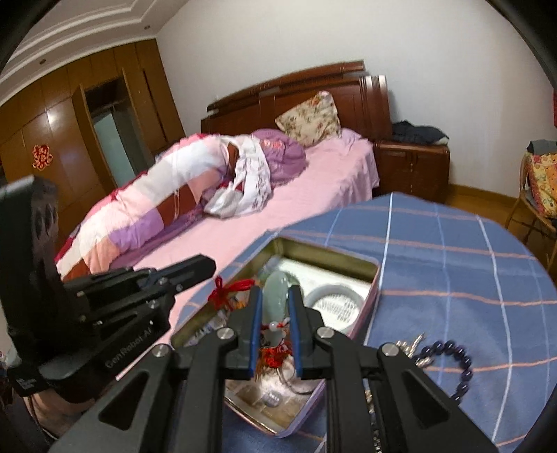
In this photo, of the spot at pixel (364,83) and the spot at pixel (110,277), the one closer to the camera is the spot at pixel (110,277).
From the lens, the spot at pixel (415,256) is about 0.24 m away.
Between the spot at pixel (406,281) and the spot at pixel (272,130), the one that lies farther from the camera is the spot at pixel (272,130).
